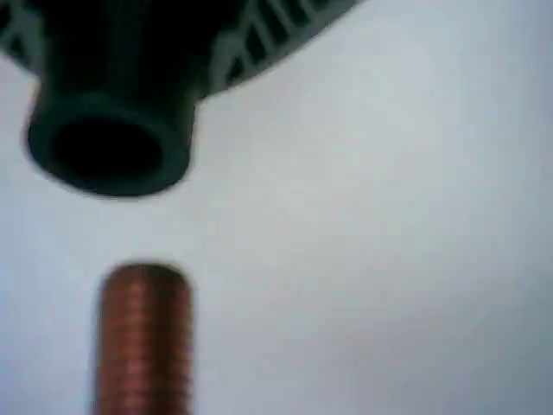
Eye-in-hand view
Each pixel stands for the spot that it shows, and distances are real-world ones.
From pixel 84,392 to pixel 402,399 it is 167mm.
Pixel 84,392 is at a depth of 197mm.
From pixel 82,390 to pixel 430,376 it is 189mm.
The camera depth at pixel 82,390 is 198mm.
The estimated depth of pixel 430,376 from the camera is 226mm.
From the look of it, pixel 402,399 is 216mm from the camera.
